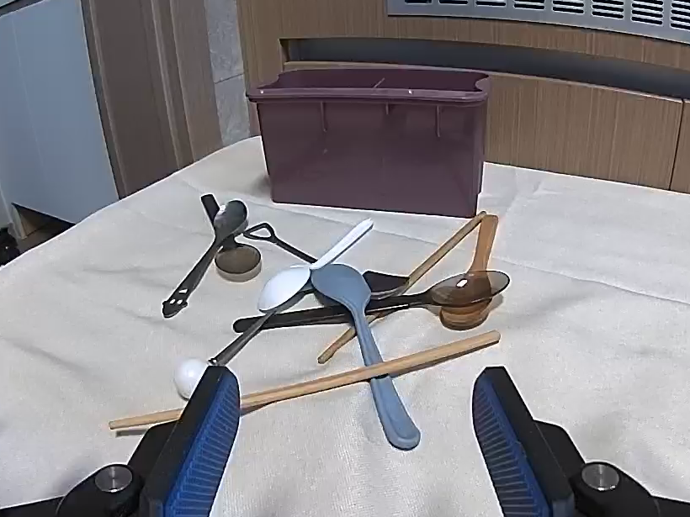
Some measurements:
<question>What would a ruler say the dark purple holder near (355, 139) is, lengthwise?</question>
<answer>0.179 metres</answer>
<question>Depth reading at the dark purple holder near (355, 139)?</question>
<answer>0.397 metres</answer>
<question>How far away does the grey-blue spoon near (341, 282) sit from the point where this was shot?</question>
<answer>0.310 metres</answer>
